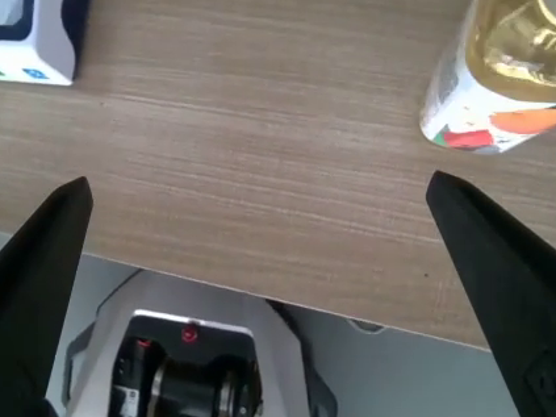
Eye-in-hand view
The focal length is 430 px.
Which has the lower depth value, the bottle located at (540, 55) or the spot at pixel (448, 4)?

the bottle located at (540, 55)

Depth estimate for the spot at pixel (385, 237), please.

31.2 centimetres

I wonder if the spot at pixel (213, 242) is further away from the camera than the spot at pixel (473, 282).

yes

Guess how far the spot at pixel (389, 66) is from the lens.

31.9 centimetres

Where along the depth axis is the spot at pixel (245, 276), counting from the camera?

32.2 centimetres

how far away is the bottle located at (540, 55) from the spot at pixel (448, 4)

17.7 centimetres

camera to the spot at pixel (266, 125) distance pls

32.8 centimetres

